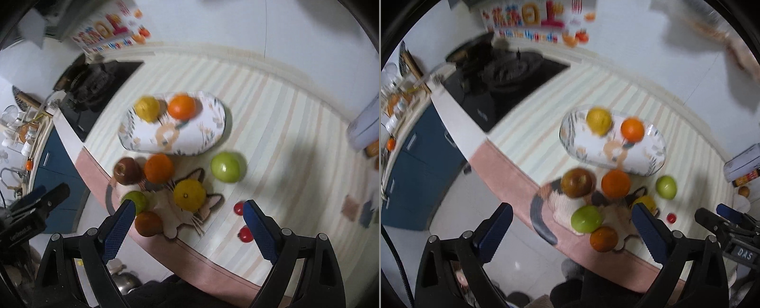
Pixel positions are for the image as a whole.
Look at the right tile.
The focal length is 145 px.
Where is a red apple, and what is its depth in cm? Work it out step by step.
Pixel: (576, 182)
Opposite edges: (574, 168), (582, 197)
Size in the image = √((582 - 574)² + (197 - 168)²) = 30 px
True size ≈ 5.8 cm
Depth = focal length · true size / size in the image = 145 · 5.8 / 30 = 28.0 cm
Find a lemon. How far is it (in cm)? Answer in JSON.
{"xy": [599, 121], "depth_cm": 31.2}
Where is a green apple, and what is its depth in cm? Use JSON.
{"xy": [586, 218], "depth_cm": 25.0}
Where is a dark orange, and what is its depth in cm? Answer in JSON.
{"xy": [603, 238], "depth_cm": 23.4}
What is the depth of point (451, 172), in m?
1.007
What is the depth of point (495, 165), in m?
0.335
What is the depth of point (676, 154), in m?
0.352
